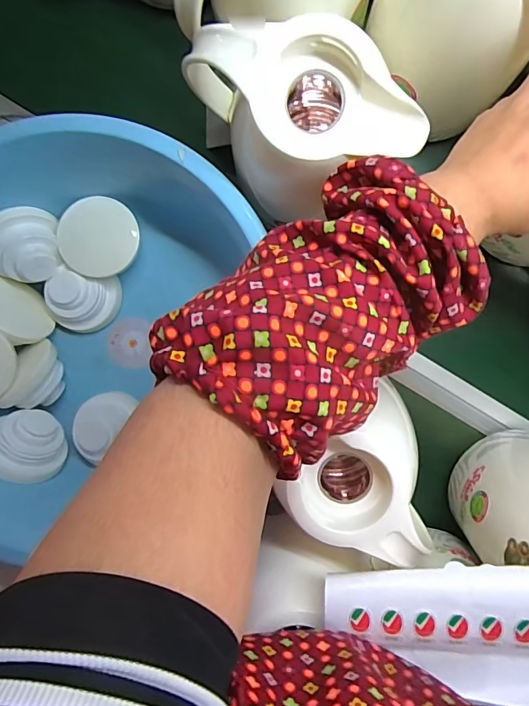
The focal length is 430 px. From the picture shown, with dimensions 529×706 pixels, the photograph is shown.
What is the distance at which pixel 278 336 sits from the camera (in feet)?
0.645

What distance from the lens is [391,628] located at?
0.298 m

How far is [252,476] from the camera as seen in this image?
0.206 meters

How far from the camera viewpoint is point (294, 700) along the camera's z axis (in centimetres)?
22.2

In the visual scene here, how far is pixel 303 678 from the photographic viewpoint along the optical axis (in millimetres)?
238

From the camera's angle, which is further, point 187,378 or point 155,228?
point 155,228

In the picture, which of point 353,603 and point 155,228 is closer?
point 353,603

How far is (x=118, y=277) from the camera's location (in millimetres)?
476

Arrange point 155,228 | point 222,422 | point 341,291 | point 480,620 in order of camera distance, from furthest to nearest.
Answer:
point 155,228 → point 480,620 → point 341,291 → point 222,422

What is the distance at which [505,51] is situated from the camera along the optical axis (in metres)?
0.319

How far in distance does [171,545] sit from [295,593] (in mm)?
218

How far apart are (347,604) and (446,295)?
0.226 metres

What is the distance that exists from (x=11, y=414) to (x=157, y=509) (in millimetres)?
309

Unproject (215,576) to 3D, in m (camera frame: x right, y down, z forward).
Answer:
(-0.019, 0.090, 0.174)

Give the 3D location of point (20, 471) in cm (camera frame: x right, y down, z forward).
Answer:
(-22.8, 11.1, 41.2)

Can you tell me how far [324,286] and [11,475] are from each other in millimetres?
353

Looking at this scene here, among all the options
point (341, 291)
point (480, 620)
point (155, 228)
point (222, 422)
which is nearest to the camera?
point (222, 422)

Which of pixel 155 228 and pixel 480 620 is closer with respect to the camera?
pixel 480 620

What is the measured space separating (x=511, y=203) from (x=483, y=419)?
29.4cm

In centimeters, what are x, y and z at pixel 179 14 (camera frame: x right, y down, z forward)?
(-6.5, -26.0, 33.3)

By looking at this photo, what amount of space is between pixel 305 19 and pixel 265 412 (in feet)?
0.840

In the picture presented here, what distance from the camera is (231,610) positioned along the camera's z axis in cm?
17.6

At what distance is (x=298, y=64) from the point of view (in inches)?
11.36
